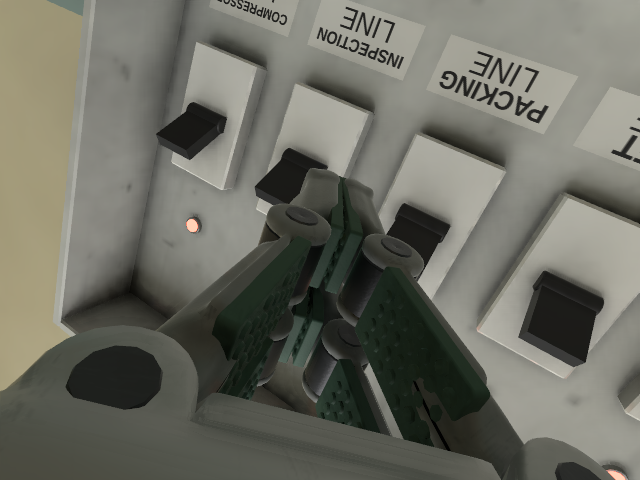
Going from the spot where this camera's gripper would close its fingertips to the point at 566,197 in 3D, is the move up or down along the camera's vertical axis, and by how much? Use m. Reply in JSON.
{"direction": "up", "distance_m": 0.033}

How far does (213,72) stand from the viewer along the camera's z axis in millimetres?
330

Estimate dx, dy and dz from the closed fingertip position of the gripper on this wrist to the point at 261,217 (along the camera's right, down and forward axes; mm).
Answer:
(-59, -28, 239)

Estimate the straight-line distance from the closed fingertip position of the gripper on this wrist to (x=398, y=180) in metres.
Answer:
0.175

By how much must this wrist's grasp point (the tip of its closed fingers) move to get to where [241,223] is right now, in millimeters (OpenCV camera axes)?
(-82, -22, 251)

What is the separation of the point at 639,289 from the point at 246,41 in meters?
0.363

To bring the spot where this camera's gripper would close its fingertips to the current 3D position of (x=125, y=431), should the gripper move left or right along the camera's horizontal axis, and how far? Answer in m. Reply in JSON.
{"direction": "left", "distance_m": 0.016}

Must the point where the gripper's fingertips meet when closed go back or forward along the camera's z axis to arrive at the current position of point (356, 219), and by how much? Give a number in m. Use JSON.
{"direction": "back", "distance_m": 0.029}

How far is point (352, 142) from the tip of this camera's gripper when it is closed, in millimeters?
186

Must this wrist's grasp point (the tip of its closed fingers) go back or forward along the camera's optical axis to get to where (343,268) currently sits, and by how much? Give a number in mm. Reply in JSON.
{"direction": "back", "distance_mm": 32}

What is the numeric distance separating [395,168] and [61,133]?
53.6 centimetres

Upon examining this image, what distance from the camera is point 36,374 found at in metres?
0.034

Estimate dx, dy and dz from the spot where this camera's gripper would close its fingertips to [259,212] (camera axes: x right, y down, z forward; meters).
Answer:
(-0.061, -0.033, 0.239)

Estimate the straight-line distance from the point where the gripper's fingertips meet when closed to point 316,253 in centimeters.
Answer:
4.5

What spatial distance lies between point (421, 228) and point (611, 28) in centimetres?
17.1

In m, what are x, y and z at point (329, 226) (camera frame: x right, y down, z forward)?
(0.002, -0.003, 0.088)

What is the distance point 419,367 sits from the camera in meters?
0.066

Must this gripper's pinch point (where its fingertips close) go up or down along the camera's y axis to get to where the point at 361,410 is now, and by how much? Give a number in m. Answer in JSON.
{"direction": "down", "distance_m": 0.034}

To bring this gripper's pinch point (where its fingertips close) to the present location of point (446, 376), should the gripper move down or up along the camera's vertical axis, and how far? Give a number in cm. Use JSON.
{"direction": "down", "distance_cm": 1.8}

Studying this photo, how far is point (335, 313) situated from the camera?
11.1 centimetres
